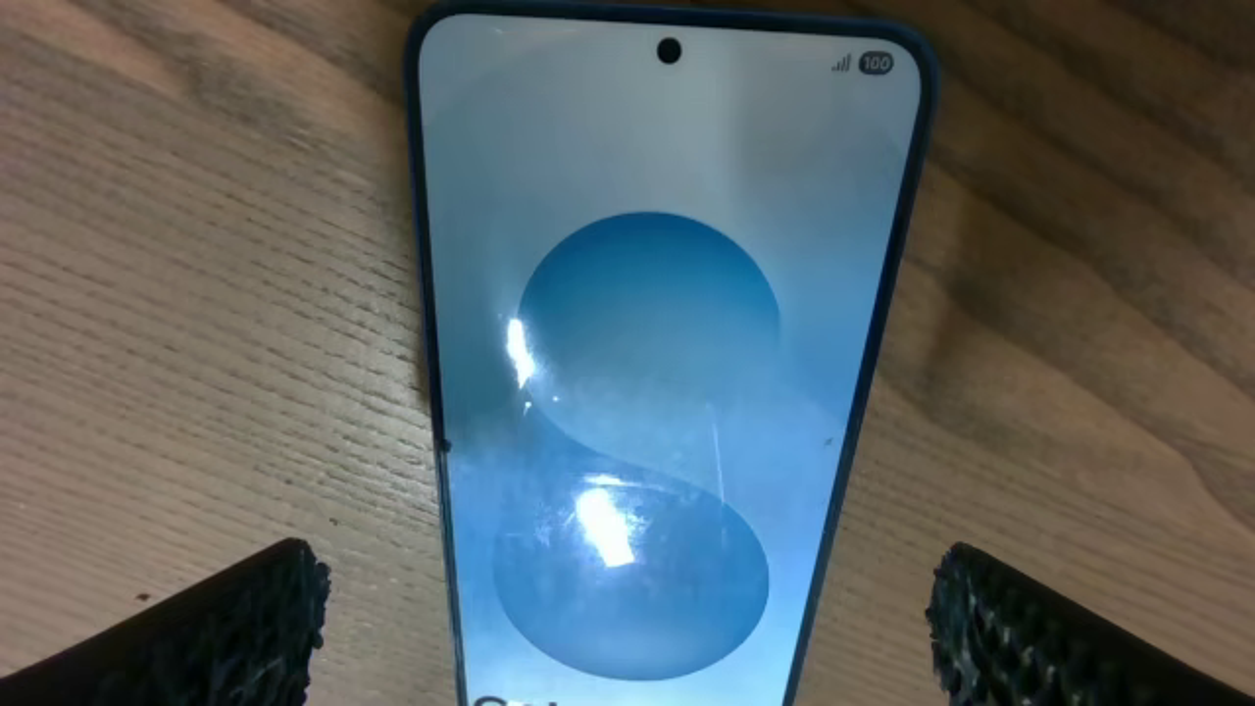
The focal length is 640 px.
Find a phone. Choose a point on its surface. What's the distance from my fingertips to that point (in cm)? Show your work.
Where the fingertips would meet: at (625, 579), depth ≈ 9.5 cm
Phone: at (669, 153), depth ≈ 9.3 cm
Forward = object depth − fingertip depth = 9.3 − 9.5 = -0.2 cm
Right of the fingertips ≈ 0.6 cm
Down from the fingertips ≈ -6.3 cm
Total distance = √(forward² + right² + down²) = √((-0.2)² + 0.6² + (-6.3)²) = 6.3 cm
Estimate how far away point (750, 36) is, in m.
0.09
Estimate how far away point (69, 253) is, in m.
0.11
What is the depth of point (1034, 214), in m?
0.10
